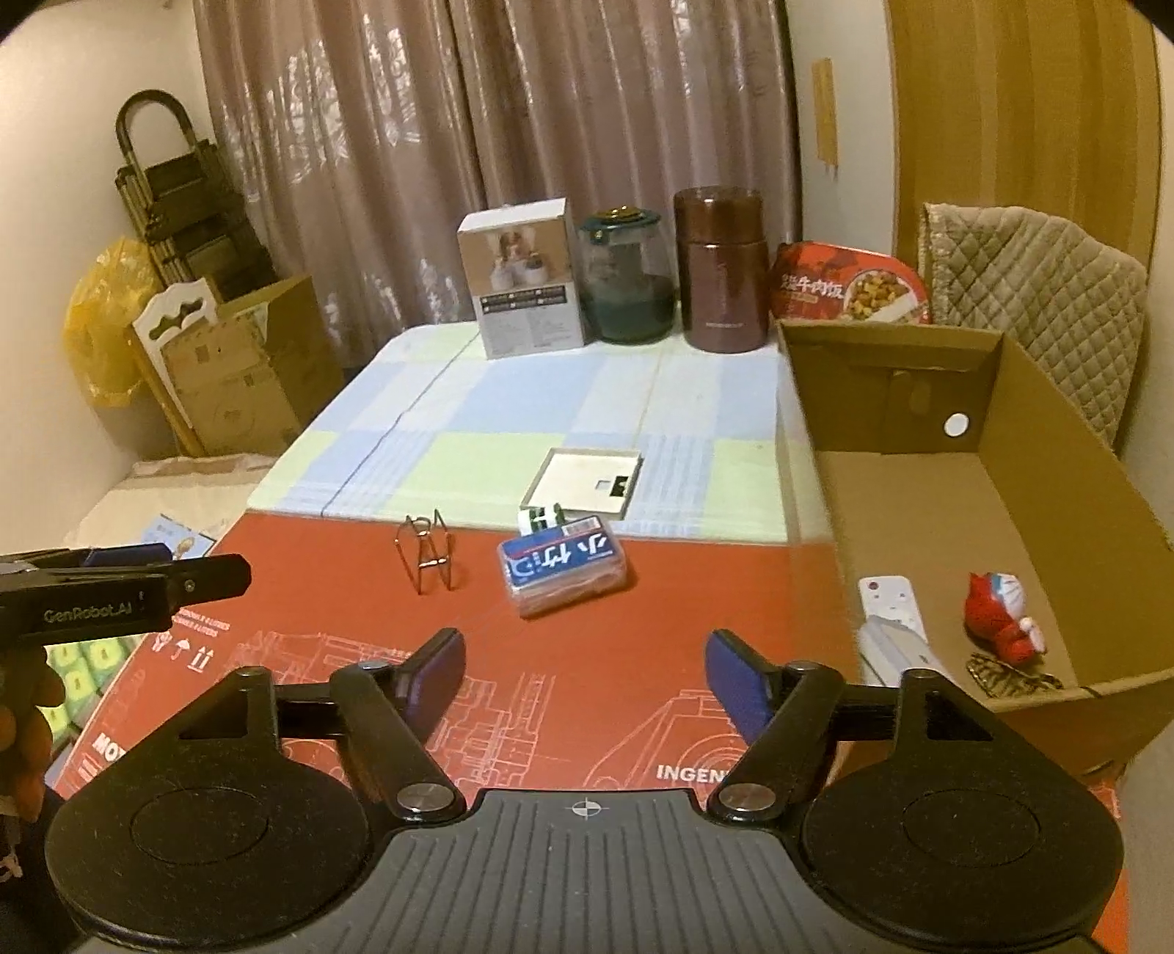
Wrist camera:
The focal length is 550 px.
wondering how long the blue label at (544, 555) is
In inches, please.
It measures roughly 3 inches.
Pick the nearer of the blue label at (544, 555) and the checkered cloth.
Going with the blue label.
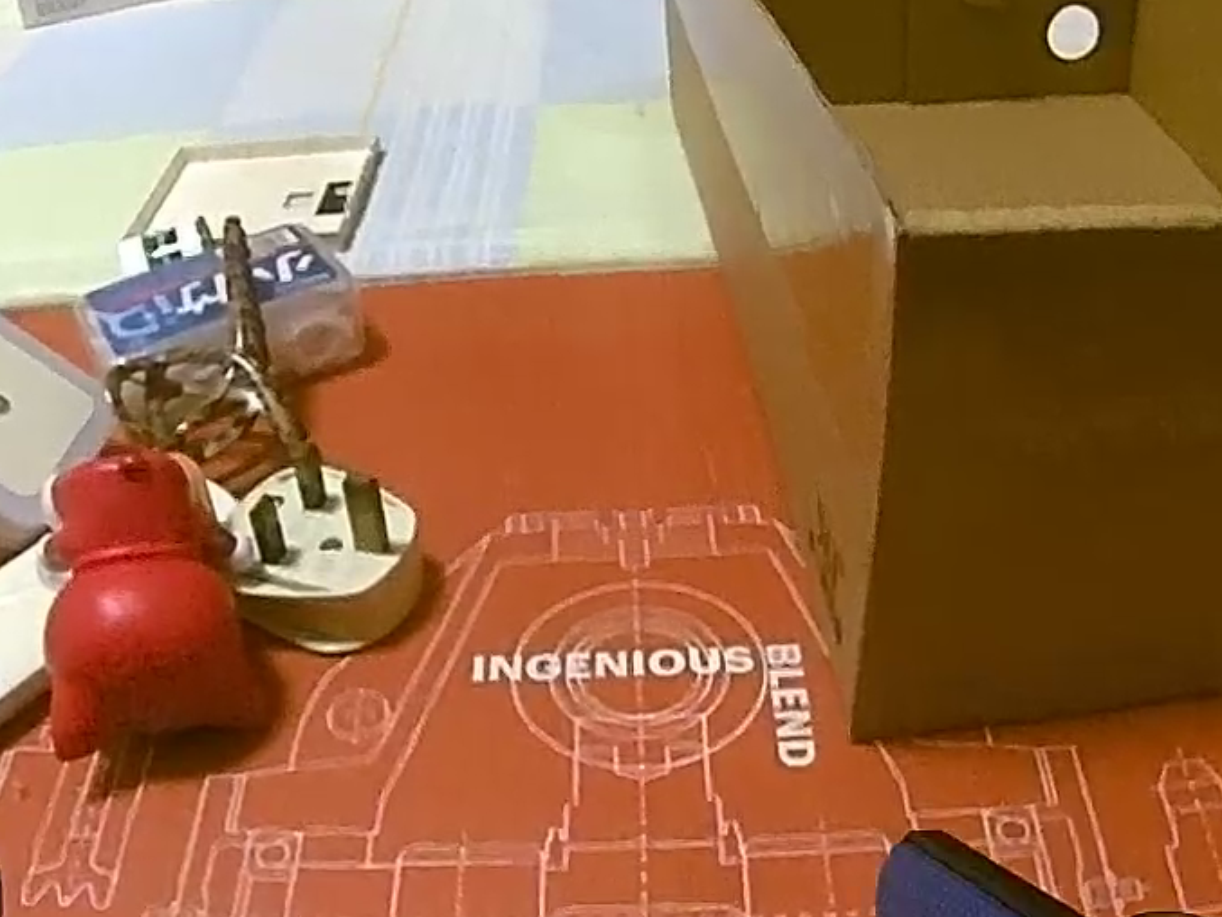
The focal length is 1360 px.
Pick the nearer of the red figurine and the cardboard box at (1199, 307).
Going with the cardboard box.
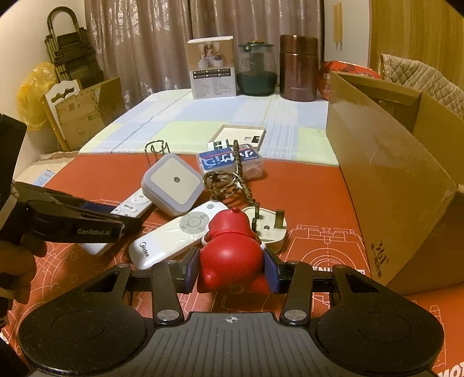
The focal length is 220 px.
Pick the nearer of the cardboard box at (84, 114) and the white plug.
Going with the white plug.
